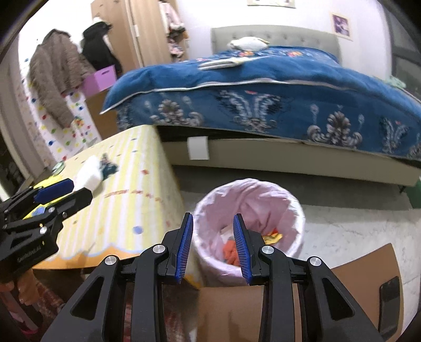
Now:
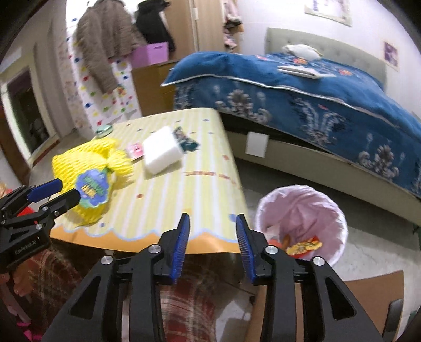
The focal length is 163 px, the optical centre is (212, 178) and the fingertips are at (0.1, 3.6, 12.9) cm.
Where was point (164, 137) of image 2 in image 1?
[89, 167]
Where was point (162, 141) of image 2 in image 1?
[87, 171]
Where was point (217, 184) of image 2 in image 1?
[128, 200]
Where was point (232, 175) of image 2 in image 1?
[148, 188]
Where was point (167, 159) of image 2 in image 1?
[88, 186]
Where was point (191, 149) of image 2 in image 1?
[113, 172]
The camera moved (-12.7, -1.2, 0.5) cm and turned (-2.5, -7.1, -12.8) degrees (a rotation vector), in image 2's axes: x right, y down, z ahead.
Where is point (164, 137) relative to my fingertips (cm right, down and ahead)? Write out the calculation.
In image 1: (89, 167)
Lens distortion: too large to triangulate
Depth by eye ≈ 29.6 cm
Right of the camera ≈ -9.2 cm
Down from the camera ≈ -7.9 cm
Offset = (right, down, depth) − fingertips = (-9.2, -7.9, 29.6) − (0.1, 3.6, 12.9) = (-9.3, -11.5, 16.7) cm
Between the fingers? no
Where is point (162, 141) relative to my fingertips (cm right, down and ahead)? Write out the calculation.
In image 1: (87, 171)
Lens distortion: too large to triangulate
Depth by eye ≈ 28.9 cm
Right of the camera ≈ -9.4 cm
Down from the camera ≈ -7.1 cm
Offset = (right, down, depth) − fingertips = (-9.4, -7.1, 28.9) − (0.1, 3.6, 12.9) = (-9.5, -10.7, 16.0) cm
Between the fingers? no
